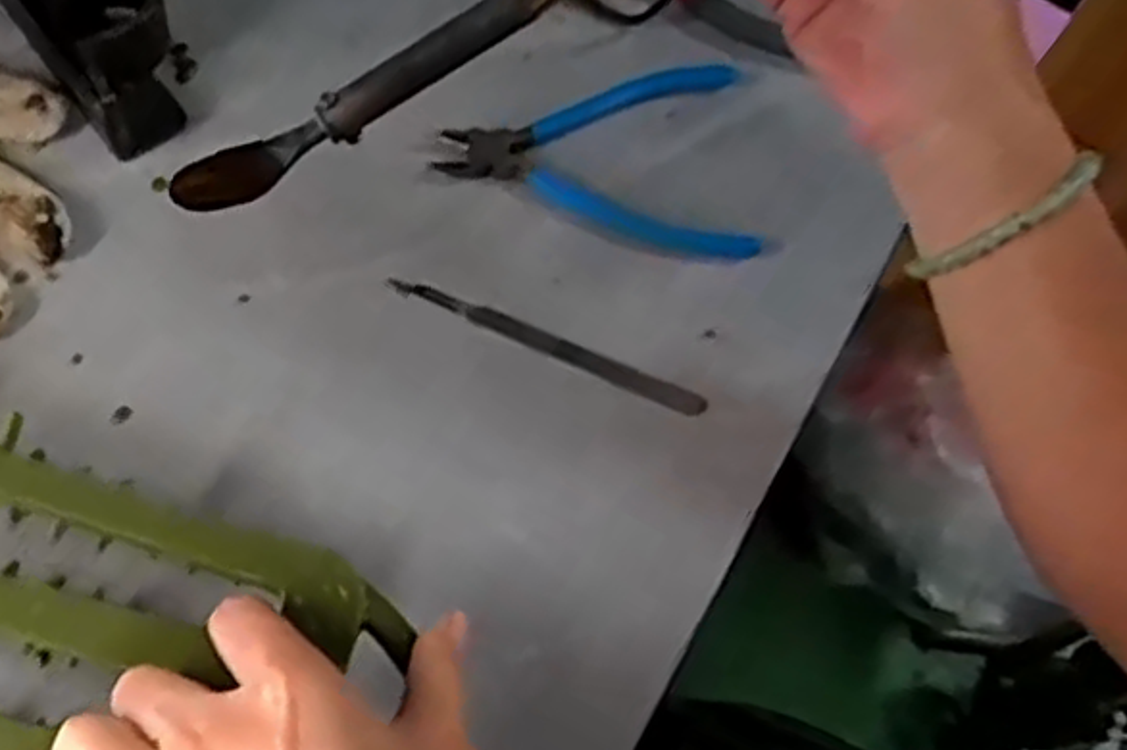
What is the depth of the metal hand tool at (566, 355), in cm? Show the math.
Edges: (390, 280), (707, 410)
Actual size parallel to the image plane ≈ 14.7 cm
Size in the image = √((707 - 390)² + (410 - 280)²) = 343 px
Focal length ≈ 1130 px
Depth = focal length × actual size / size in the image = 1130 × 14.7 / 343 = 48.4 cm
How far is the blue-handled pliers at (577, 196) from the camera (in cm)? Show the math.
Edges: (444, 130), (717, 90)
Actual size parallel to the image plane ≈ 13.0 cm
Size in the image = √((717 - 444)² + (130 - 90)²) = 276 px
Depth = focal length × actual size / size in the image = 1130 × 13.0 / 276 = 53.2 cm
